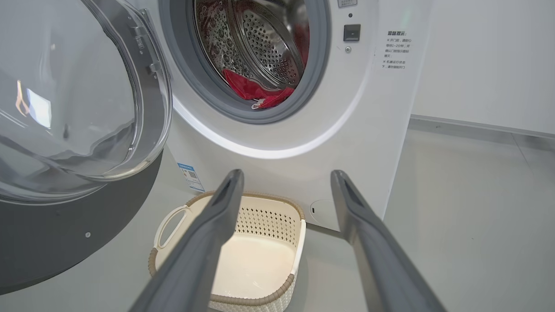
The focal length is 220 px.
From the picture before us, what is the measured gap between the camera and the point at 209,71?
516 millimetres

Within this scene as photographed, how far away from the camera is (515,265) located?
0.432m

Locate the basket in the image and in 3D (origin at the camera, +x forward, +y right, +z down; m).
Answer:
(269,219), at (0.524, -0.020, 0.153)

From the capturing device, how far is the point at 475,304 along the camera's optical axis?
386mm

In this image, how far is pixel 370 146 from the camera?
368 mm

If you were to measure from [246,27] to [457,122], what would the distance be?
0.807 metres

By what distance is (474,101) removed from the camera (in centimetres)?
73.0

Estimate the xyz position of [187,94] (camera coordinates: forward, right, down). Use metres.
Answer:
(0.498, -0.199, -0.135)

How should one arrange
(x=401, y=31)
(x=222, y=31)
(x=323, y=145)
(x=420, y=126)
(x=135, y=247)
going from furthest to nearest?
(x=420, y=126) → (x=222, y=31) → (x=135, y=247) → (x=323, y=145) → (x=401, y=31)

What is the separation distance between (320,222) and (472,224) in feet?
1.269

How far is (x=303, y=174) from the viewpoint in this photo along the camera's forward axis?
0.464 meters

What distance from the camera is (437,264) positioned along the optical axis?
0.461 metres

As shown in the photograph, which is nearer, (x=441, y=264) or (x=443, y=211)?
(x=441, y=264)

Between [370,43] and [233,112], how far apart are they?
0.914ft

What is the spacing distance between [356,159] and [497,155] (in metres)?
0.695

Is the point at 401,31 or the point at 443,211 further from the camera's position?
the point at 443,211

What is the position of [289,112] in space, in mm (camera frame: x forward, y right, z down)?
(412, 21, -79)

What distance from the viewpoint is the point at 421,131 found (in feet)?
2.984
